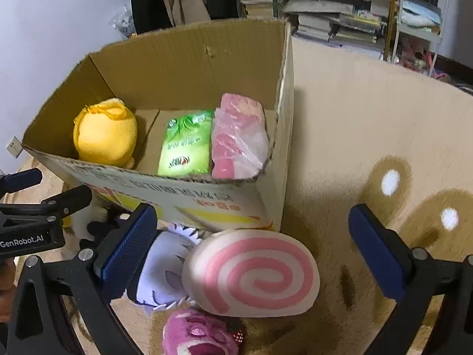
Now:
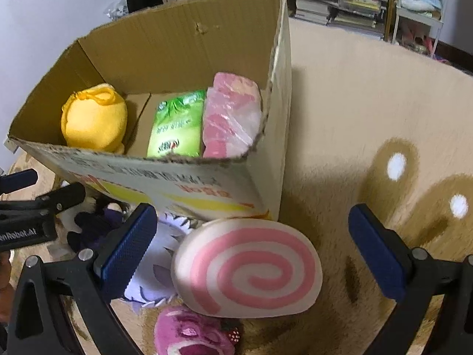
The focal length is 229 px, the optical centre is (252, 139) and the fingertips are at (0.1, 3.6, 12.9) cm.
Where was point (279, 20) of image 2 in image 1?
[284, 52]
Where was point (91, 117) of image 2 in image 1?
[103, 131]
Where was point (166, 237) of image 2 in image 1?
[177, 246]
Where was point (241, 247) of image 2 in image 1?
[248, 254]
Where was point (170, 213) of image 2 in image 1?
[180, 224]
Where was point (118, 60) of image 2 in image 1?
[129, 77]
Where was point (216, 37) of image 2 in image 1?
[224, 60]
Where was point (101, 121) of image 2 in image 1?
[113, 136]
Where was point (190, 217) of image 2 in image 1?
[199, 228]
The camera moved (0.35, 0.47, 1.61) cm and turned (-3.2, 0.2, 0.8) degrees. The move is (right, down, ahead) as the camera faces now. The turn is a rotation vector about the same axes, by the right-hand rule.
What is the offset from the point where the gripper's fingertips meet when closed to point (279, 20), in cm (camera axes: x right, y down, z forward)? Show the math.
In image 1: (284, 52)
Lens distortion: too large to triangulate
Depth: about 11.5 cm
Right of the camera: about 1.5 cm
Down from the camera: about -6.7 cm
From the fingertips = (right, down, depth) - fingertips = (1.5, -6.7, 11.5) - (0.1, 3.6, 12.9) = (1.4, -10.3, -1.4) cm
If I closed now, would that point be between the fingertips? no
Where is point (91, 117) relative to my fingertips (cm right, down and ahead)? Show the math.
In image 1: (103, 131)
Lens distortion: too large to triangulate
Depth: about 19.2 cm
Right of the camera: about -16.6 cm
Down from the camera: about -2.3 cm
From the fingertips = (right, down, depth) - fingertips = (-16.6, -2.3, 19.2) - (0.1, 3.6, 12.9) = (-16.7, -5.9, 6.3) cm
If I closed now, would that point be between the fingertips? no
